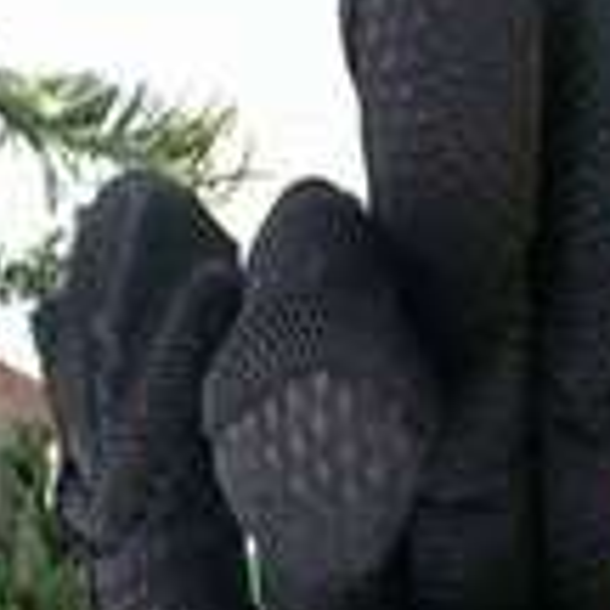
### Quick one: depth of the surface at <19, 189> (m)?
0.167m

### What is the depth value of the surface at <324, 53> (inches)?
5.2in

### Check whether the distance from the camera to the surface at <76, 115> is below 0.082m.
No

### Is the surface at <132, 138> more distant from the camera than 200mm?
No

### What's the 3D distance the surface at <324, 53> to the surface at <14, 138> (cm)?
7.1cm

